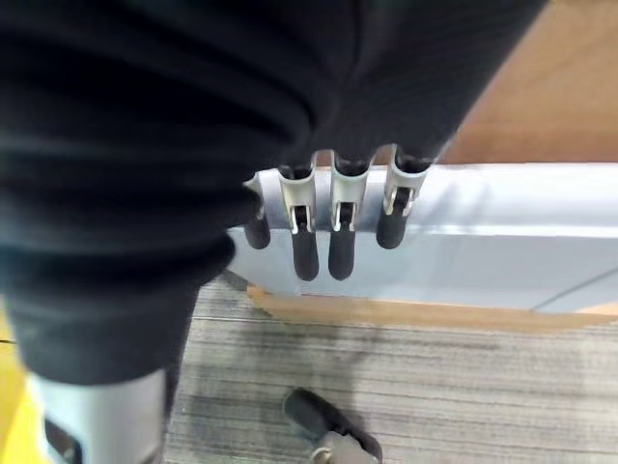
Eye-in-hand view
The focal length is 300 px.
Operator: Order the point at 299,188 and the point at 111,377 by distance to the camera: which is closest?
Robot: The point at 111,377.
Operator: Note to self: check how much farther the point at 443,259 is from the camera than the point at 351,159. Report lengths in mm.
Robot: 113 millimeters.
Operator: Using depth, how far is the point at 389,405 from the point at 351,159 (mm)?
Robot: 534 millimeters.
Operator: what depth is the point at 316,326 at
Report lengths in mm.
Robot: 578 millimeters.
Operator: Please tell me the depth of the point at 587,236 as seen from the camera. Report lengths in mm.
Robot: 171 millimeters.
